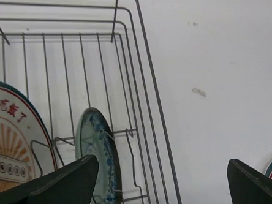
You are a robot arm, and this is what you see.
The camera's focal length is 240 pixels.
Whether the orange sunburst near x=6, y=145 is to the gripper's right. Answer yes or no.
no
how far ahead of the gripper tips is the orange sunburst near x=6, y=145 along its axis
8.3 centimeters from the fingertips.
